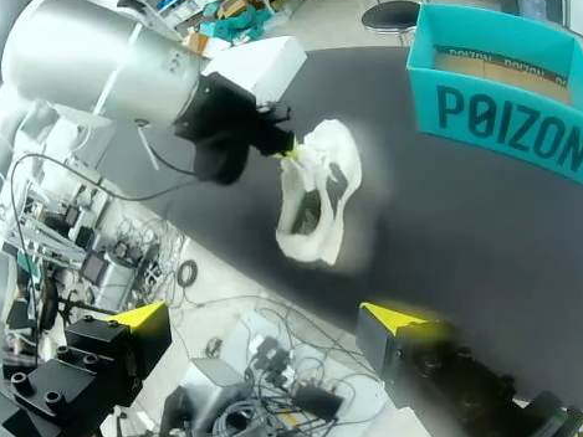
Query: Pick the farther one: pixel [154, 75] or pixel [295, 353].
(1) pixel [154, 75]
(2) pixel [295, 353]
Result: (2) pixel [295, 353]
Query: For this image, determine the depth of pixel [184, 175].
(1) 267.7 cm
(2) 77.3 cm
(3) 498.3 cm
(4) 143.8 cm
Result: (2) 77.3 cm
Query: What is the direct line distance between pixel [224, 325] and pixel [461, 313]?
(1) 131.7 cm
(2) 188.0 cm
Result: (1) 131.7 cm
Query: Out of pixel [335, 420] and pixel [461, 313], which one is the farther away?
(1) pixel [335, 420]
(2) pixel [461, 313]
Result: (1) pixel [335, 420]
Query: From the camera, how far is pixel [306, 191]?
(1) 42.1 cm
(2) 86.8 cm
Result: (1) 42.1 cm
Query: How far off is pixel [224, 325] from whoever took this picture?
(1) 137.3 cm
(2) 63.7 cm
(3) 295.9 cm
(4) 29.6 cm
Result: (1) 137.3 cm
